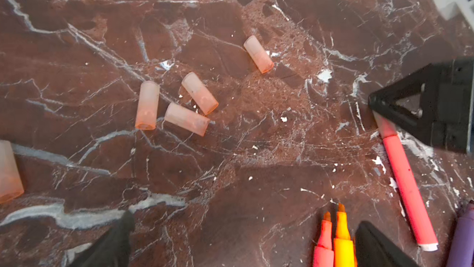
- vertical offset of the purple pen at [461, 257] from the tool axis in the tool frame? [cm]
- 13.3 cm down
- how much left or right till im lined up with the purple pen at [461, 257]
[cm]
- 20.1 cm to the right
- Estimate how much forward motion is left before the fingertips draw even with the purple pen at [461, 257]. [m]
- about 0.073 m
